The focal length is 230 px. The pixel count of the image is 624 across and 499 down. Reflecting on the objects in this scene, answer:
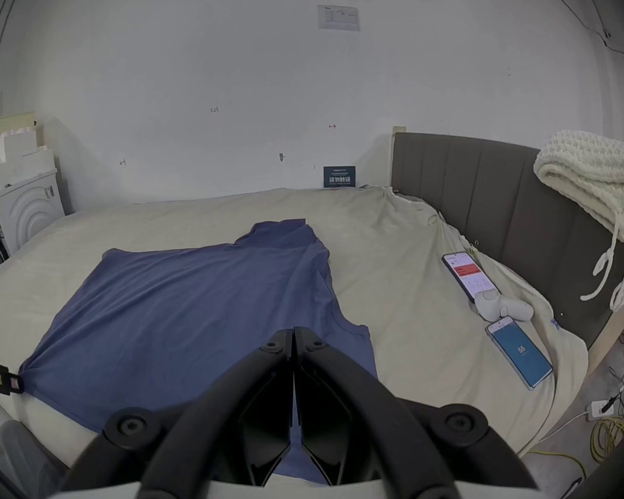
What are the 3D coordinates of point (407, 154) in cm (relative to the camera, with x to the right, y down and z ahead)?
(43.5, -41.7, 92.0)

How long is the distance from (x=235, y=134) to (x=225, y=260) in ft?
2.71

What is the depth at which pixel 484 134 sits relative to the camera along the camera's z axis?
1143 mm

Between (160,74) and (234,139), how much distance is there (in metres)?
0.61

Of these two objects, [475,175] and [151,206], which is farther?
[151,206]

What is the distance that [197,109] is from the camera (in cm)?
95.7

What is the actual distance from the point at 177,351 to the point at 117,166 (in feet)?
4.50

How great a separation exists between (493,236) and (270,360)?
0.62m

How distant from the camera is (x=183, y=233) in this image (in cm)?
68.5

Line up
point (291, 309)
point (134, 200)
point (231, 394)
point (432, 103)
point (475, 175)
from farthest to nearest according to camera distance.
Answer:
1. point (134, 200)
2. point (432, 103)
3. point (475, 175)
4. point (291, 309)
5. point (231, 394)

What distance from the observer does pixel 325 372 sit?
73 mm

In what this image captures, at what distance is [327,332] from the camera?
1.184 feet

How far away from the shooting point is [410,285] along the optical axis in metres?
0.45

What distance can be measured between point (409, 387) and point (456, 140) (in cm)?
69.9

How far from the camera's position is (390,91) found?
39.76 inches

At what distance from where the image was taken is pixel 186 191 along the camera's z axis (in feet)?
3.78

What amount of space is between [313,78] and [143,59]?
3.259 ft

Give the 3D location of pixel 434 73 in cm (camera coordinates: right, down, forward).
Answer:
(73.6, -99.6, 95.6)

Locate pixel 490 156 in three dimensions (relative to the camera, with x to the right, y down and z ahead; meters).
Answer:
(0.470, -0.227, 0.451)

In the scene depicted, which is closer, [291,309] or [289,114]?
[291,309]

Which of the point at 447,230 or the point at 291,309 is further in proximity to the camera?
the point at 447,230

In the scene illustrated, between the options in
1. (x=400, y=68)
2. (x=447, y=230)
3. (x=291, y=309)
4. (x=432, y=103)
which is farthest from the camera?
(x=432, y=103)

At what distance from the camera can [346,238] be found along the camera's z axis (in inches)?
25.17
